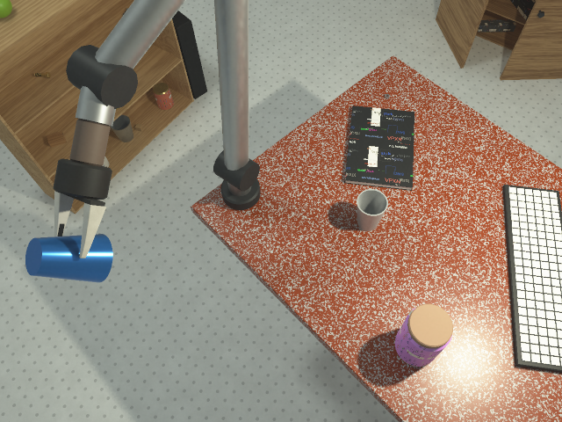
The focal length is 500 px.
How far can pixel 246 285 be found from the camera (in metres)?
1.92

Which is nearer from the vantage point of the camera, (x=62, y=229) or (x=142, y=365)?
(x=62, y=229)

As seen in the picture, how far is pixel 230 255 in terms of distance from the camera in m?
1.98

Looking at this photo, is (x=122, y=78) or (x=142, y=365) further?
(x=142, y=365)

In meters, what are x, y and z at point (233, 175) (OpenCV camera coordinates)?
(-0.103, -0.077, 1.081)

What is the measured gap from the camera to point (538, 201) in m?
1.15

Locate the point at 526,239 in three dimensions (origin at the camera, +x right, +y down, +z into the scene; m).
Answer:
(0.556, 0.065, 1.100)

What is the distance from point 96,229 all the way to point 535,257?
0.90m

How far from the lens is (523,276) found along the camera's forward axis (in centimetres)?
105.9

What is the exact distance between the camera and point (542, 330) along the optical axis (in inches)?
39.23

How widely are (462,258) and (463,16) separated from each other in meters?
1.68

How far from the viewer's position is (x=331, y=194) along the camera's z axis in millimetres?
1198

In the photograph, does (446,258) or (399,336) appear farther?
(446,258)

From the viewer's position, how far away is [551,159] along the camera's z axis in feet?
7.09

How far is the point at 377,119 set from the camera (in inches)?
50.94

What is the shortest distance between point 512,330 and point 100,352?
1403 mm

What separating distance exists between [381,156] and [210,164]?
112.9 cm
